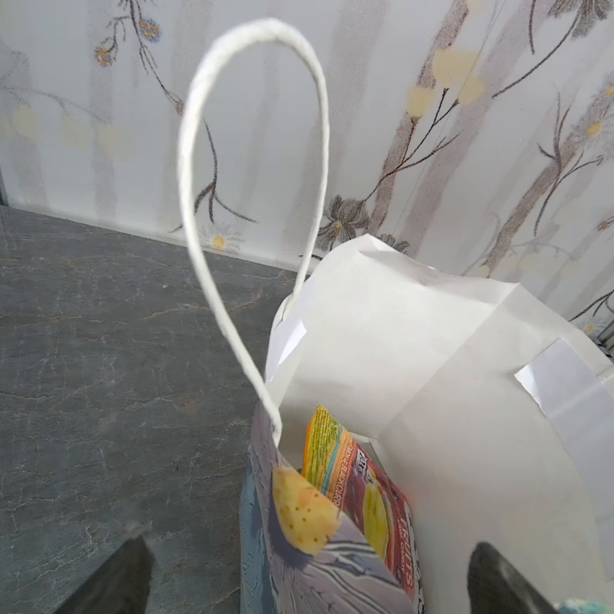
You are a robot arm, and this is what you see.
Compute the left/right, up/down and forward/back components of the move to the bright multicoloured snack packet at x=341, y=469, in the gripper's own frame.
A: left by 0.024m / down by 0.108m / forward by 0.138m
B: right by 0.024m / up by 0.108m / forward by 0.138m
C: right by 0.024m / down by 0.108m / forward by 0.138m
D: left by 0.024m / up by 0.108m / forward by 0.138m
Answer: C
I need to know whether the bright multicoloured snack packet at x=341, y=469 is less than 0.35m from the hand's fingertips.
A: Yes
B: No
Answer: A
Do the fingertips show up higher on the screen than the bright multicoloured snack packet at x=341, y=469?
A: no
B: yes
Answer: A
